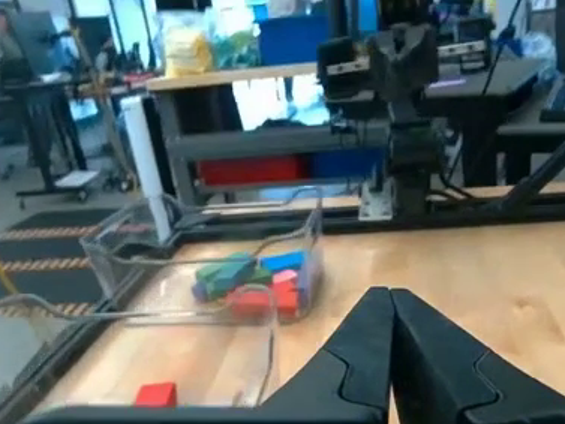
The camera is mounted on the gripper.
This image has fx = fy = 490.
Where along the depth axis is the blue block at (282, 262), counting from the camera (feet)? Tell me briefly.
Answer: About 1.9 feet from the camera.
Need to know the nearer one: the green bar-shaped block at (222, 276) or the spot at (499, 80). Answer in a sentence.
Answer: The closer one is the green bar-shaped block at (222, 276).
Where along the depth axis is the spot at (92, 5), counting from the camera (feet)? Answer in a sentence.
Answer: The camera is 16.3 feet from the spot at (92, 5).
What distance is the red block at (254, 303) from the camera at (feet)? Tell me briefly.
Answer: Estimated at 1.7 feet.
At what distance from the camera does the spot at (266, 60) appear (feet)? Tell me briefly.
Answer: 7.7 feet.
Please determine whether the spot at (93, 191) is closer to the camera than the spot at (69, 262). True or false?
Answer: False
